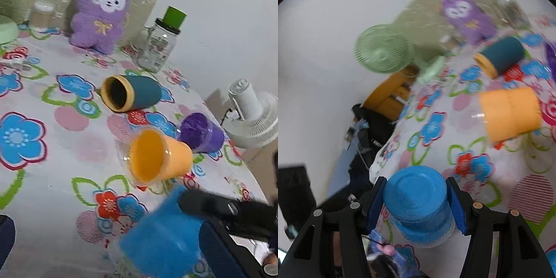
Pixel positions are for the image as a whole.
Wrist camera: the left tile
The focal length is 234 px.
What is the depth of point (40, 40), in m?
0.498
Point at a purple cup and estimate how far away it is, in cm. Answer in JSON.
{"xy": [202, 132], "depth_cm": 37.9}
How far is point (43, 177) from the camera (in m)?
0.259
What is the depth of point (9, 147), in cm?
26.8
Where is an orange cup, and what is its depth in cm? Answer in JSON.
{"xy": [158, 160], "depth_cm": 29.3}
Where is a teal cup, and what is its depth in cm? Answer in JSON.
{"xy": [130, 94], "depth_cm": 37.0}
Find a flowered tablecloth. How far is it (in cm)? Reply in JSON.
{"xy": [12, 175], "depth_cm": 24.4}
